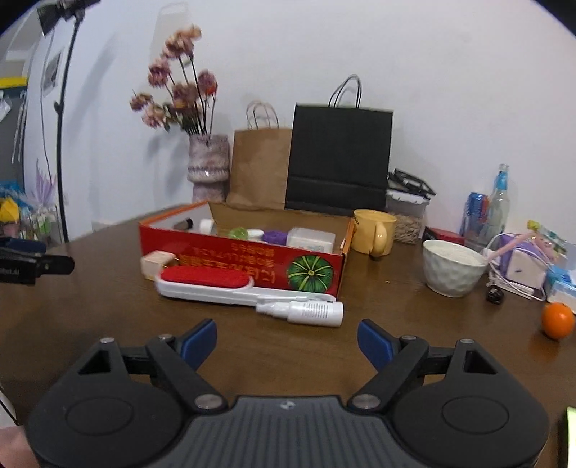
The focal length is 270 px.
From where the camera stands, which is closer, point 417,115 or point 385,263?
point 385,263

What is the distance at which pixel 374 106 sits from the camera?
627 millimetres

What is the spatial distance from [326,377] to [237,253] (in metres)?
0.20

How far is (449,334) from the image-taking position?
28.7 centimetres

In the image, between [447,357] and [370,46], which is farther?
[370,46]

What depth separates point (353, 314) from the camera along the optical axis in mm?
328

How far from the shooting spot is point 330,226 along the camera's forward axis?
1.740 feet

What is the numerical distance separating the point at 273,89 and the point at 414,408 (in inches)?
33.63

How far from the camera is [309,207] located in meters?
0.68

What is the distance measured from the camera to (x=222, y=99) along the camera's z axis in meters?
0.76

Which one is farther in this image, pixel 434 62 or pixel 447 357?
pixel 434 62

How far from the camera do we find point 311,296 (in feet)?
1.06

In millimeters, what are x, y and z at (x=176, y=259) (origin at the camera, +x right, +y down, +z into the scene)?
(-170, 0, 378)

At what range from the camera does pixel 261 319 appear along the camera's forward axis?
12.05 inches

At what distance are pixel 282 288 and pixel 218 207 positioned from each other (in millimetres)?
320

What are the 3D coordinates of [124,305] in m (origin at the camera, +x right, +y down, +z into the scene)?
(-0.214, 0.060, 0.298)

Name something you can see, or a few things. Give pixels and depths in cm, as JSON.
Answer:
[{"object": "small white bottle", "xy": [306, 312], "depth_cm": 28.9}, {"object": "yellow mug", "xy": [374, 232], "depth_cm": 50.8}, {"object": "cream plug adapter", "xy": [156, 265], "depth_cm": 35.2}, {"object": "red cardboard box", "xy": [252, 261], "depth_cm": 35.1}, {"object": "white bowl", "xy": [452, 268], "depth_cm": 34.7}]

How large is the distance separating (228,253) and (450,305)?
338 millimetres
